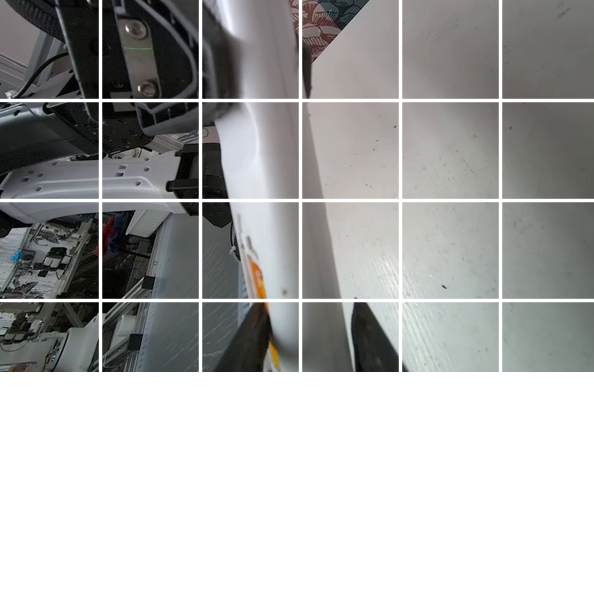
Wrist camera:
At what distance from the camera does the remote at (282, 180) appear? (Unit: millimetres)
62 millimetres
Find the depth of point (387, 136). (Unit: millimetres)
298 millimetres
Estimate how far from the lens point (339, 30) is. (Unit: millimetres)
521 millimetres
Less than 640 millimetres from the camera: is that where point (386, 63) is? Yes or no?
yes
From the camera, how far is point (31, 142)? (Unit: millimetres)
231 millimetres
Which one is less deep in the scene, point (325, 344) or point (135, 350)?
point (325, 344)
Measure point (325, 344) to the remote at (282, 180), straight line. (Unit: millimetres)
40 millimetres
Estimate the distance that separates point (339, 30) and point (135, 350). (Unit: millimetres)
793 millimetres
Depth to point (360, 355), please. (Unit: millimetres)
76 millimetres
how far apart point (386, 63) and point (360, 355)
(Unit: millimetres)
349 millimetres
